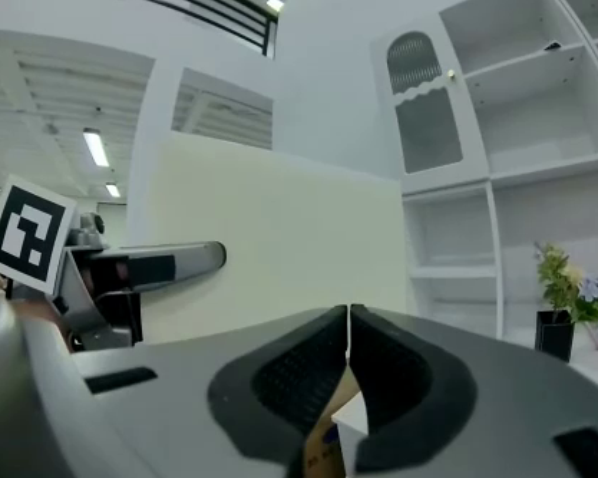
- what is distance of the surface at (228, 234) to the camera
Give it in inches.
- About 7.9 inches.
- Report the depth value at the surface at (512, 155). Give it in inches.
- I'd estimate 18.7 inches.
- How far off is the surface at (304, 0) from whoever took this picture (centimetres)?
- Somewhere near 128.6 centimetres.
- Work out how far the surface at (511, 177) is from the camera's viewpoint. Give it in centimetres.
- Approximately 36.8 centimetres.
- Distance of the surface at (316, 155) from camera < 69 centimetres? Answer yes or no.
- No.
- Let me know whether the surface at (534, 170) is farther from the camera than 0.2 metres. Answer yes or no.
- Yes.
